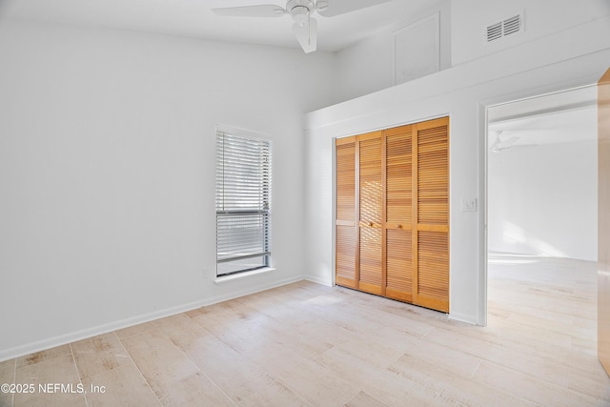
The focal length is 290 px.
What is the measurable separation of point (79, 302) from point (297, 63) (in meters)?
3.93

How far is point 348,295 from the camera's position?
3.75 metres

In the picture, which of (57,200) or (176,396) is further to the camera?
(57,200)

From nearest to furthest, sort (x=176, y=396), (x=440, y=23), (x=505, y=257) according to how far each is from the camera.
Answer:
(x=176, y=396), (x=440, y=23), (x=505, y=257)

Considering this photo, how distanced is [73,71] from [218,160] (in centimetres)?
152

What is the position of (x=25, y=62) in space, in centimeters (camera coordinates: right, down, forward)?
(-227, -115, 233)

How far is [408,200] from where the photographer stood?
3365mm

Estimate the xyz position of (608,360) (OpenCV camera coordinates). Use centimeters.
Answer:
(206, 107, 194)

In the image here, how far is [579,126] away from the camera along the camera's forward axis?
18.5 ft

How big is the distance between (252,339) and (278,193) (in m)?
2.05

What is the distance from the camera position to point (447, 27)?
11.3ft

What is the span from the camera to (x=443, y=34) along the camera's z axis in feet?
11.5

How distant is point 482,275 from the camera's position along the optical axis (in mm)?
2760

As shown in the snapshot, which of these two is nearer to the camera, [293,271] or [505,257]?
[293,271]

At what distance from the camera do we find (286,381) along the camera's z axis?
6.50 ft

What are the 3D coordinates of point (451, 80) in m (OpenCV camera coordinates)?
(1.50, -1.26, 2.94)

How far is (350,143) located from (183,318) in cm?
295

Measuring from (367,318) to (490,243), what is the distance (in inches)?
230

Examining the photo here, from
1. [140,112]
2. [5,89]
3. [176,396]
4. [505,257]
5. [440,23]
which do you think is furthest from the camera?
[505,257]

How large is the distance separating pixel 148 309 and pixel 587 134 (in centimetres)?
817

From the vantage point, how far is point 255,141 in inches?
152

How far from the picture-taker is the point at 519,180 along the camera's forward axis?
661 cm

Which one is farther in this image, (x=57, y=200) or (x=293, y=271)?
(x=293, y=271)
